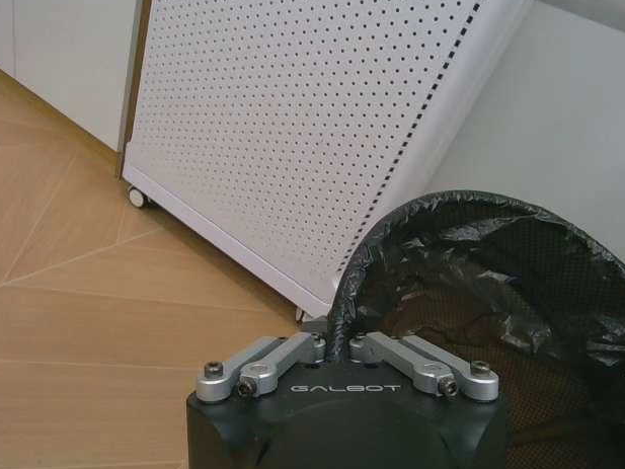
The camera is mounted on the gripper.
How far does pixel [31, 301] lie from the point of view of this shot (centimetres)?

60.9

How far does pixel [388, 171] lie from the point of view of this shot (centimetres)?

58.0

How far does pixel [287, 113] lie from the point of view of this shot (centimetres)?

62.9

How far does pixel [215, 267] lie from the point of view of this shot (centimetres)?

82.8

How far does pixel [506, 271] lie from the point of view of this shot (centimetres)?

25.7

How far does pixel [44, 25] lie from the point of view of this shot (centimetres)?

89.6

